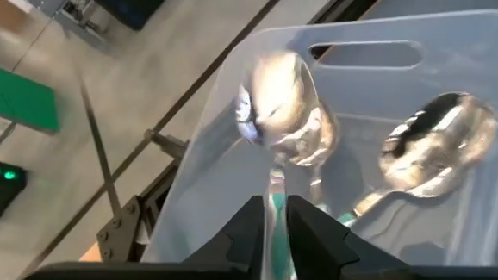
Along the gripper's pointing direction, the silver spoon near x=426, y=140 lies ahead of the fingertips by 4 centimetres.
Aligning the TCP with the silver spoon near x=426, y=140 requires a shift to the right.
